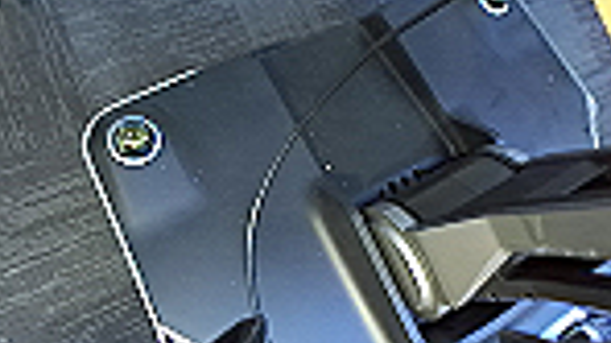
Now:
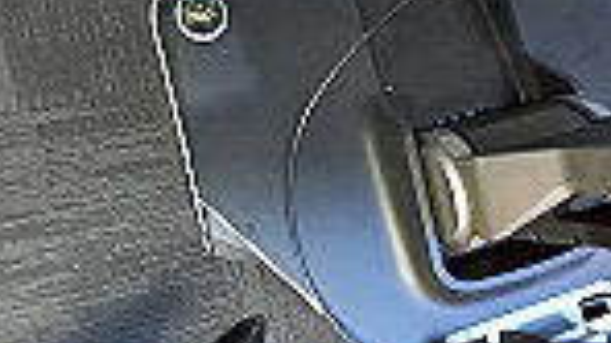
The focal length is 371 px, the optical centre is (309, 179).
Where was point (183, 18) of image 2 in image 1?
[116, 147]
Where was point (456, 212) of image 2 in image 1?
[416, 283]
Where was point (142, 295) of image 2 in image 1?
out of view
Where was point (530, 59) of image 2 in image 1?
[449, 117]
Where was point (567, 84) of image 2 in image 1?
[486, 135]
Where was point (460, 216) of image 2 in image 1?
[421, 286]
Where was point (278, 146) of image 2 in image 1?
[233, 251]
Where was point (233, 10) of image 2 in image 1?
[164, 129]
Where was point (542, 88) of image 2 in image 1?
[466, 141]
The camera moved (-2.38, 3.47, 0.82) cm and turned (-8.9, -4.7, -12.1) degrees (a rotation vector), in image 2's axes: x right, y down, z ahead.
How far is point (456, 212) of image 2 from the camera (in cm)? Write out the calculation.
Match in image 1: (416, 283)
Lens distortion: small
Corrected for the turn = (416, 283) rotated by (8.9, 4.7, 12.1) degrees = (427, 248)
Shift in y = 248 - 212 = 36 px
Pixels from centre = 248 - 179 = 69 px
Depth = (focal length * move down - pixels from centre * move ahead) / shift = (371 * 3.47 - 69 * 0.82) / 36 = (1287.37 - 56.58) / 36 = 1230.79 / 36 = 34.2 cm
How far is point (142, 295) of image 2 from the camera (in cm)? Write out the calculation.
Match in image 1: out of view, so can't triangulate
Estimated depth ≈ 64.9 cm
